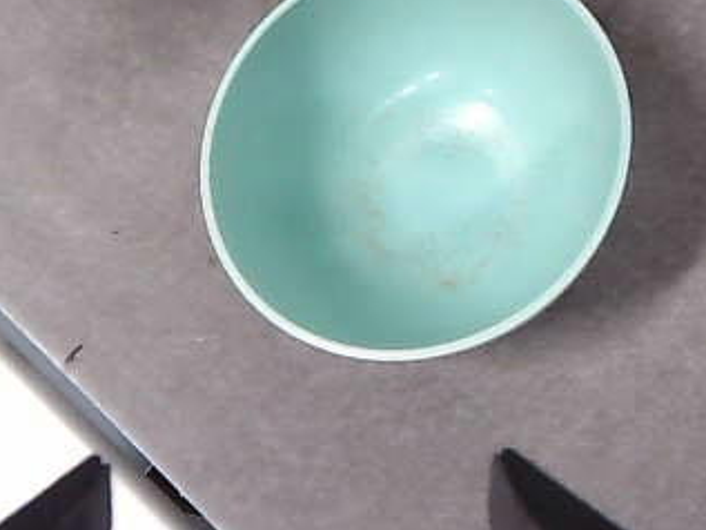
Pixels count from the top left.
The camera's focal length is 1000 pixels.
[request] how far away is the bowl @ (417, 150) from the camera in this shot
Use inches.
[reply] 13.1 in
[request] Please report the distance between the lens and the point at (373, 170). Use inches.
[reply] 13.1 in
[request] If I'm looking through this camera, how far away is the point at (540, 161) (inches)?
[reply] 12.2 in
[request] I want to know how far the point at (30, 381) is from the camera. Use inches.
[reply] 14.0 in
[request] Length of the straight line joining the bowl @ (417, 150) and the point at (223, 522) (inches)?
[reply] 5.4 in
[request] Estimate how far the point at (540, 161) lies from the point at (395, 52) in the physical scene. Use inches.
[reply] 2.3 in
